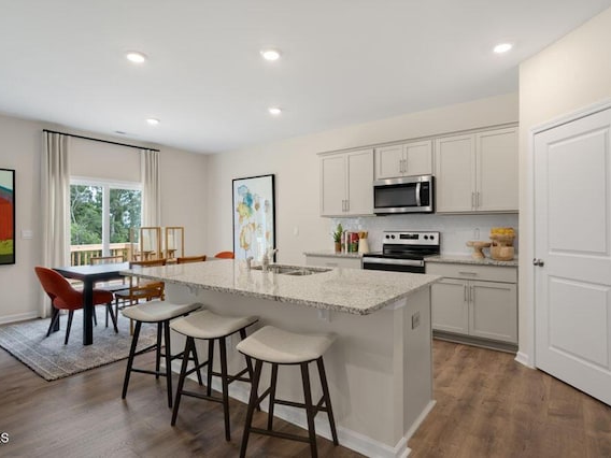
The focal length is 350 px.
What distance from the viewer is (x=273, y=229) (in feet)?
19.4

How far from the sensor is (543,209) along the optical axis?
2813mm

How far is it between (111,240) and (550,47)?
5993 mm

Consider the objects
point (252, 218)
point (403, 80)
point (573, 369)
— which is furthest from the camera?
point (252, 218)

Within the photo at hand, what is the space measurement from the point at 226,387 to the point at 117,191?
4.69m

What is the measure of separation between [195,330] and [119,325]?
290cm

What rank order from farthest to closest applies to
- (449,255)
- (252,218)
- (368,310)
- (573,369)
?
1. (252,218)
2. (449,255)
3. (573,369)
4. (368,310)

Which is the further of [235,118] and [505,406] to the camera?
[235,118]

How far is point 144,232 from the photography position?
5852mm

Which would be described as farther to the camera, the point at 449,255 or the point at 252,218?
the point at 252,218

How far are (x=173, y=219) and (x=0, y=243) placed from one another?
2.41m

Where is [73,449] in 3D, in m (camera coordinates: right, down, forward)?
(-1.29, 1.23, 2.00)

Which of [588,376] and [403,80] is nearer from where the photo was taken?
[588,376]

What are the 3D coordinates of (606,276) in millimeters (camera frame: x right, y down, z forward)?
(2034, 324, 2314)

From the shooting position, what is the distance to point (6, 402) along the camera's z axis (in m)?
2.55

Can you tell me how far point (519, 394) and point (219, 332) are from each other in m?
2.18

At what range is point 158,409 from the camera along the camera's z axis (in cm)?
242

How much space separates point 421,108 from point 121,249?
4.97m

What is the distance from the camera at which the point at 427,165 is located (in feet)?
13.0

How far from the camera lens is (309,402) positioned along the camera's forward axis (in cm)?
177

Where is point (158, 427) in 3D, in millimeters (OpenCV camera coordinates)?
(-903, 1225, 2200)

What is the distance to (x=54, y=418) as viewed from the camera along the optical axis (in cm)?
233

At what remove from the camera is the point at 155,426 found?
221cm
